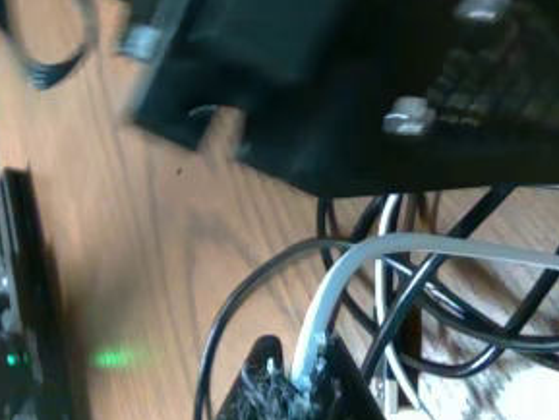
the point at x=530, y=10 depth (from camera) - 4 inches
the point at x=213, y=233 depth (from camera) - 14 inches
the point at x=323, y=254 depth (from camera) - 11 inches
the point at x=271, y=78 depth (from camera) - 3 inches
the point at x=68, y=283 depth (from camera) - 19 inches
